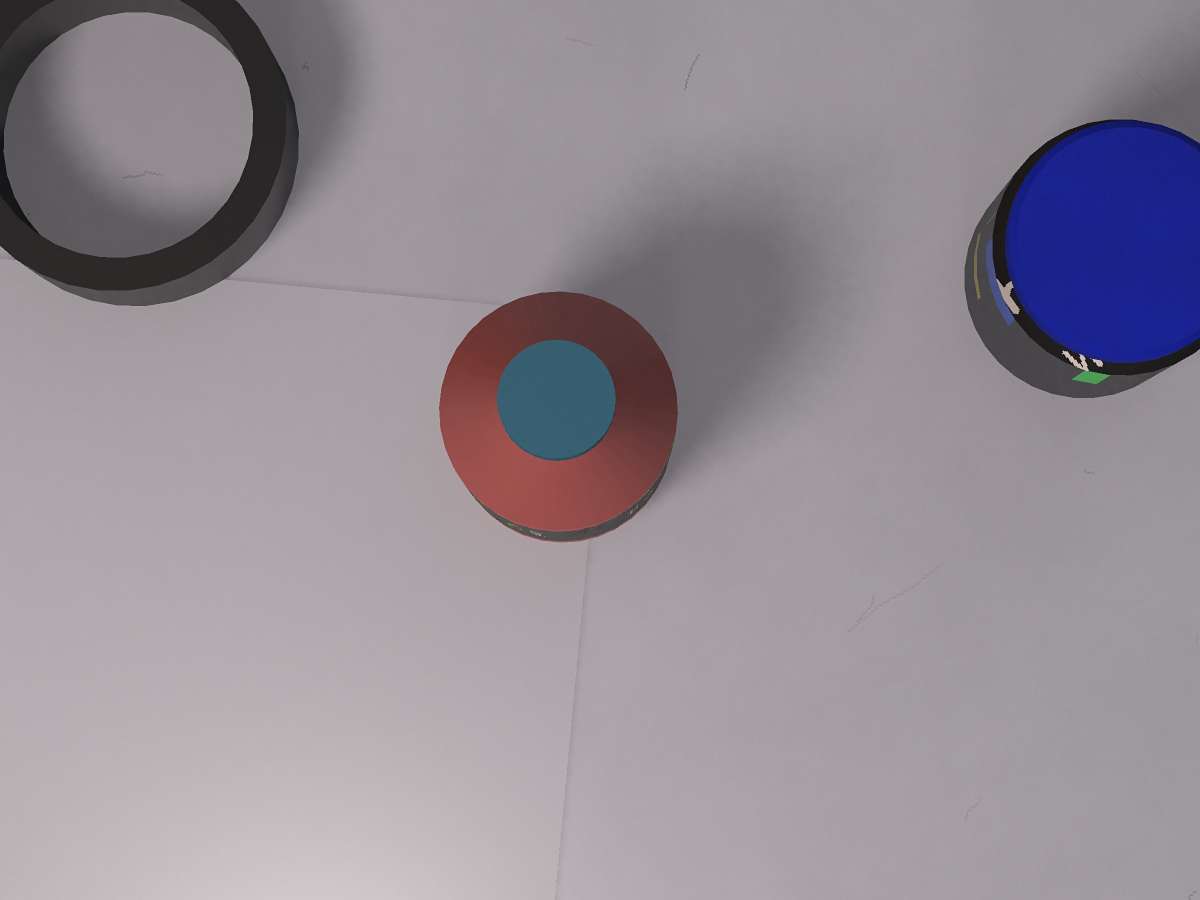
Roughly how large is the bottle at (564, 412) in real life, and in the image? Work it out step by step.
Real size ≈ 6.2 cm
Opposite edges: (462, 481), (660, 349)
Apparent size = sqrt((660 - 462)^2 + (481 - 349)^2) = 238 px
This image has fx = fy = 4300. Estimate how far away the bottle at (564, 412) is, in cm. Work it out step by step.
Distance from the camera = focal length * real size / apparent size = 4300 * 6.2 / 238 = 112.0 cm
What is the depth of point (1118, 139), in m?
1.121
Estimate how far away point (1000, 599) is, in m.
1.231
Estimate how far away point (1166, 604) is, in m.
1.231
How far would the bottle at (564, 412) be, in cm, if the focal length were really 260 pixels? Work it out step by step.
Distance from the camera = focal length * real size / apparent size = 260 * 6.2 / 238 = 6.8 cm
